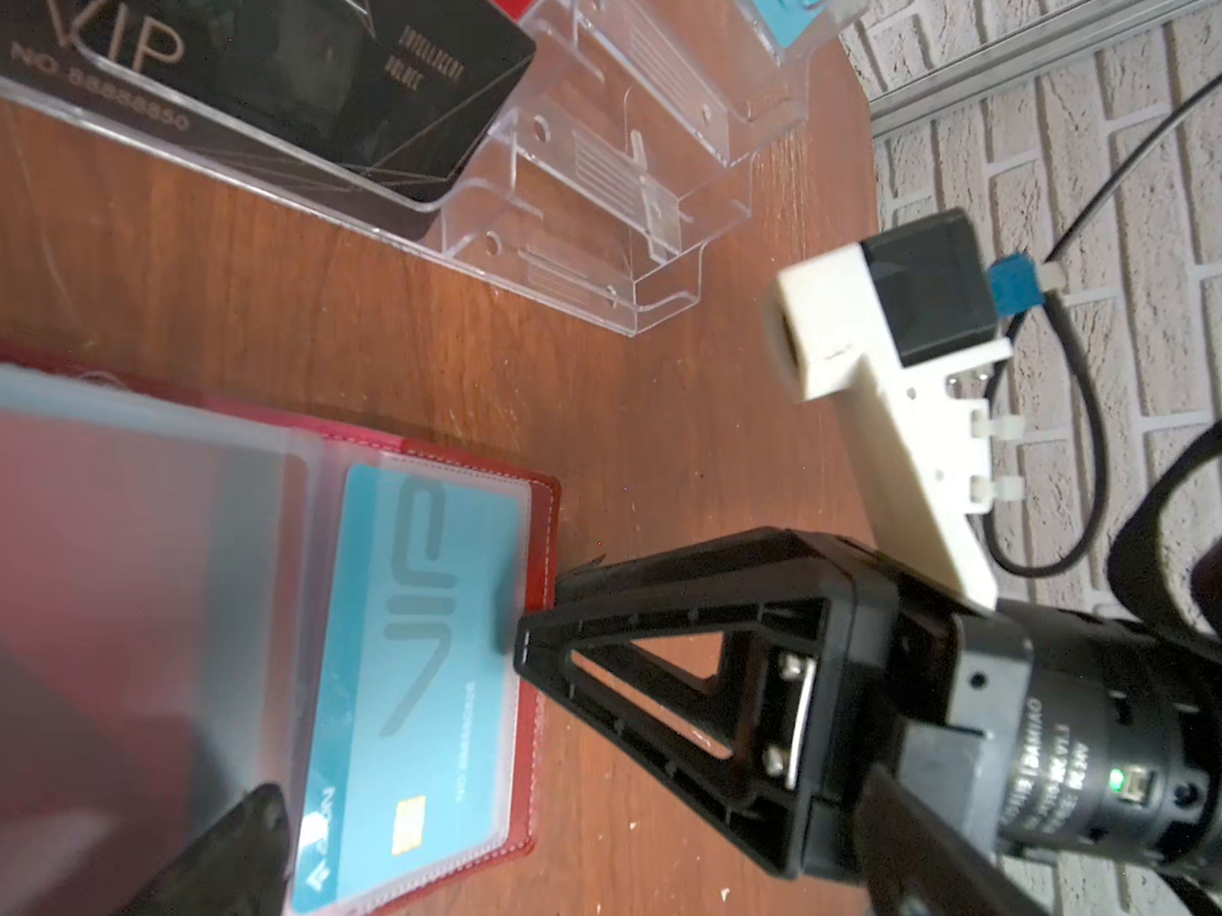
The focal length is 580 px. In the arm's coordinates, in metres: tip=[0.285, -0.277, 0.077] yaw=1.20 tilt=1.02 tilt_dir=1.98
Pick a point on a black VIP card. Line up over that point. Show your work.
Black VIP card: pixel (266, 36)
Where the gripper would land: (361, 746)
Offset right in the picture ≈ -0.045 m
Offset up in the picture ≈ 0.126 m
Picture right, in the arm's axes = (cos(yaw), sin(yaw)) = (cos(1.20), sin(1.20)) = (0.362, 0.932)
Picture up, in the arm's axes = (-sin(yaw), cos(yaw)) = (-0.932, 0.362)
Move = offset right × picture right + offset up × picture up = -0.045 × (0.362, 0.932) + 0.126 × (-0.932, 0.362) = (-0.134, 0.004) m
Goal = tip + move = (0.285, -0.277) + (-0.134, 0.004) = (0.151, -0.273) m
Distance to move = √((-0.134)² + 0.004²) = 0.134 m
Lined up before the move (within 0.02 m)? 0.134 ≥ 0.02, so no
